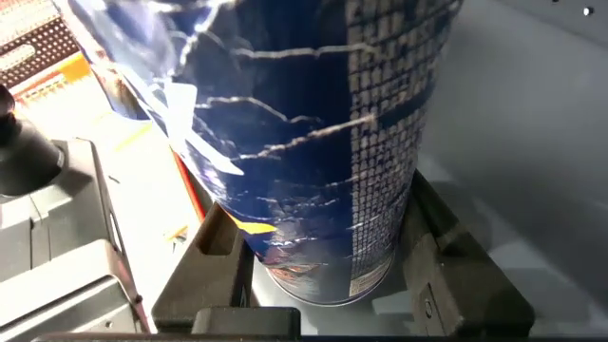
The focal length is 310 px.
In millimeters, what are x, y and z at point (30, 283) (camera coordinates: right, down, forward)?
(-292, 122, 330)

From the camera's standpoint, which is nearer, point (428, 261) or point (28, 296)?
point (428, 261)

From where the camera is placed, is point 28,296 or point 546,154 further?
point 28,296

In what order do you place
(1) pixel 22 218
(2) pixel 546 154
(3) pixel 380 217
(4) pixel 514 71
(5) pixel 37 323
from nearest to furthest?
(3) pixel 380 217
(2) pixel 546 154
(4) pixel 514 71
(5) pixel 37 323
(1) pixel 22 218

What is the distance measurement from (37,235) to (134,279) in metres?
0.126

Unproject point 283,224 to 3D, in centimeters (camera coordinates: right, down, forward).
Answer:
(-0.4, 1.2, 7.0)

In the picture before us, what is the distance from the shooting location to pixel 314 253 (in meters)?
0.082

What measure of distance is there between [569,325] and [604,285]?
2.6 centimetres

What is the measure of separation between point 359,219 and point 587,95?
0.213m

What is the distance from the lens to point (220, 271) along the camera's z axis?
0.081m

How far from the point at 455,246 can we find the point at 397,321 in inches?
3.30

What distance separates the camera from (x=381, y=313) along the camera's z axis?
154 millimetres

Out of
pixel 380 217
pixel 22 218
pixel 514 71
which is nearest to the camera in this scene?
pixel 380 217

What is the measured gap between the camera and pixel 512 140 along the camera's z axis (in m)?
0.188

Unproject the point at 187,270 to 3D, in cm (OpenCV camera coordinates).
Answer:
(-3.0, 2.6, 8.1)

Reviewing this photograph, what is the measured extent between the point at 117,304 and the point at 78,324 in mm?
41

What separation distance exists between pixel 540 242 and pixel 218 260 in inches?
6.35

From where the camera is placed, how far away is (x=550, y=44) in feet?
0.726

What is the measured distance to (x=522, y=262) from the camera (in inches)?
6.03

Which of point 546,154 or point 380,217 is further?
point 546,154

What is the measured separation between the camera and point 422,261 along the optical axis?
91 millimetres

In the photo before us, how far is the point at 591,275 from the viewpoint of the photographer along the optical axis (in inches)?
5.68

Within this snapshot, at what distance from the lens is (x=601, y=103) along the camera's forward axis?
0.188 m
